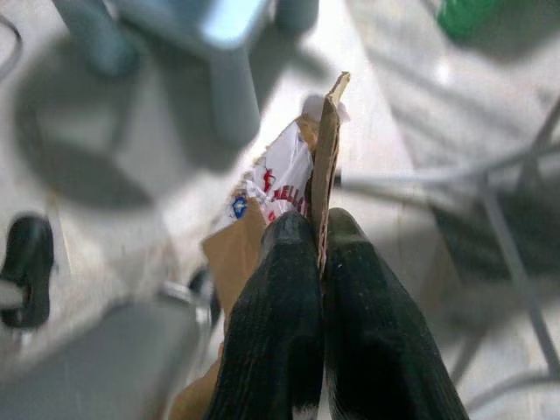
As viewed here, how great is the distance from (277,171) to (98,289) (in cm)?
61.3

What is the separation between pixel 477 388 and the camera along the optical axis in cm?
64.9

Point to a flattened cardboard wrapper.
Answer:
[325, 150]

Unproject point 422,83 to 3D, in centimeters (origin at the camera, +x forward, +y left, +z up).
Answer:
(73.1, -29.3, 24.9)

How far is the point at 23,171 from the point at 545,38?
1132 mm

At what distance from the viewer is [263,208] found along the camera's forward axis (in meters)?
0.144

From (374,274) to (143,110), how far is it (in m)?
0.697

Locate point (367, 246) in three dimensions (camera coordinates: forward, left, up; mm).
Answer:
(72, -18, -8)

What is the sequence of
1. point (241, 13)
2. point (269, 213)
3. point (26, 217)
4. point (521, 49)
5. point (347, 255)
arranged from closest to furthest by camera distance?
point (347, 255) → point (269, 213) → point (241, 13) → point (26, 217) → point (521, 49)

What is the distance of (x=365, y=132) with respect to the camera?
705 millimetres

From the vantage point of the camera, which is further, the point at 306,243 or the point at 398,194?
the point at 398,194

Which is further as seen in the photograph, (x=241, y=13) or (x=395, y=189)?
(x=395, y=189)

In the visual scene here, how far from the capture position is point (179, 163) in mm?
667

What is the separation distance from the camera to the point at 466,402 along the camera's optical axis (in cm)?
64.0

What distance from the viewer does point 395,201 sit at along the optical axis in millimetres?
692

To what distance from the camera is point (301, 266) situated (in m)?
0.066

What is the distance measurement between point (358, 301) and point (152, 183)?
64.9cm

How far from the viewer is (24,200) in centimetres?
63.7
